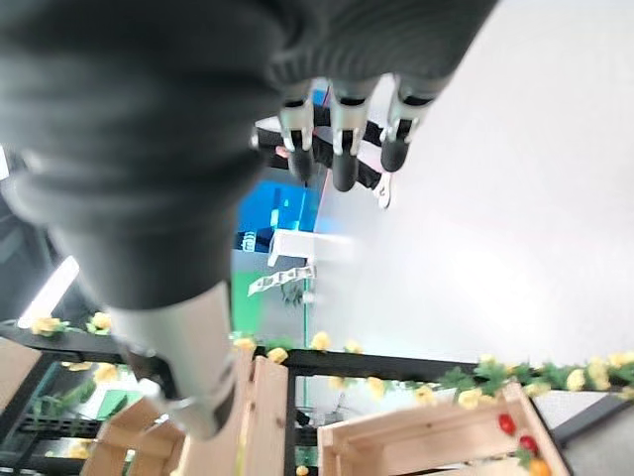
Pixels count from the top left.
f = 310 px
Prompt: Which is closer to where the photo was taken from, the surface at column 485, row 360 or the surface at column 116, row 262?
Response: surface at column 116, row 262

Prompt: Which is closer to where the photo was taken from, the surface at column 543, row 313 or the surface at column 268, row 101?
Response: surface at column 268, row 101

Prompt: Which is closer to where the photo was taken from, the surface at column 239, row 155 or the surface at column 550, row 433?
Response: surface at column 239, row 155

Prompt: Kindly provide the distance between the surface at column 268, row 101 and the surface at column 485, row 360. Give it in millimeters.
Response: 744

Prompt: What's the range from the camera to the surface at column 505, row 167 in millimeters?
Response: 1290

